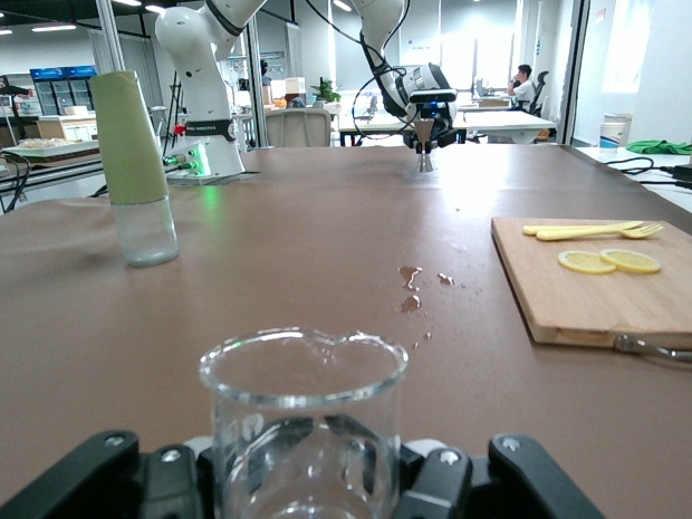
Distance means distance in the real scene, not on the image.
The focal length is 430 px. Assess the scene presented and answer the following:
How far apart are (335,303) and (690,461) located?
0.30 m

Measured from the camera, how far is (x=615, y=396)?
0.957 ft

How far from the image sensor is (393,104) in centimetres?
110.1

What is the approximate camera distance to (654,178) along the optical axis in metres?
0.97

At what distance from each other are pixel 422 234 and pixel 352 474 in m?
0.55

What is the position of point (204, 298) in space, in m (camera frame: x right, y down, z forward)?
(-0.152, 0.042, 0.467)

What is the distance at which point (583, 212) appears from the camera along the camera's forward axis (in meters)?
0.72

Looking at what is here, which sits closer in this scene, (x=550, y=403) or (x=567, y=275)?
(x=550, y=403)

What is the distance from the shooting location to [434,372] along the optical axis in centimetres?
32.8

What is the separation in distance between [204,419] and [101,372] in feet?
0.38

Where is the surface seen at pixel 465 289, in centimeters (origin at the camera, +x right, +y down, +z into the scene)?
(12.9, 3.2, 46.2)

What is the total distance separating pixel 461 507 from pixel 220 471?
5.9 cm

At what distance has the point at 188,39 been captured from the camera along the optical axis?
943 millimetres

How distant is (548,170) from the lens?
1094mm

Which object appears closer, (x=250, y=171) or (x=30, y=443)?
(x=30, y=443)

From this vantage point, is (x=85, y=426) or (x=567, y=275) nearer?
(x=85, y=426)

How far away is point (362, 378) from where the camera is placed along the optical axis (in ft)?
0.45
